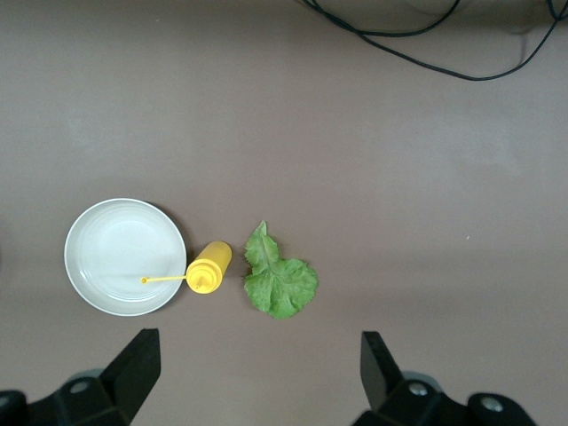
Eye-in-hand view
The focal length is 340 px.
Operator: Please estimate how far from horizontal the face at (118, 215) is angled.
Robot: approximately 16 degrees
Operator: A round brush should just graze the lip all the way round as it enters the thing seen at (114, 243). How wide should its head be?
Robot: approximately 7.3 in
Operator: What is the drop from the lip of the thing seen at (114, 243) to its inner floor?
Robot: approximately 0.8 in
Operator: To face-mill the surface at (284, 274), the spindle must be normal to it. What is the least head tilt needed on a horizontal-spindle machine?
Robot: approximately 86 degrees
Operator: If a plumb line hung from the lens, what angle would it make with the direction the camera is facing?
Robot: approximately 6 degrees
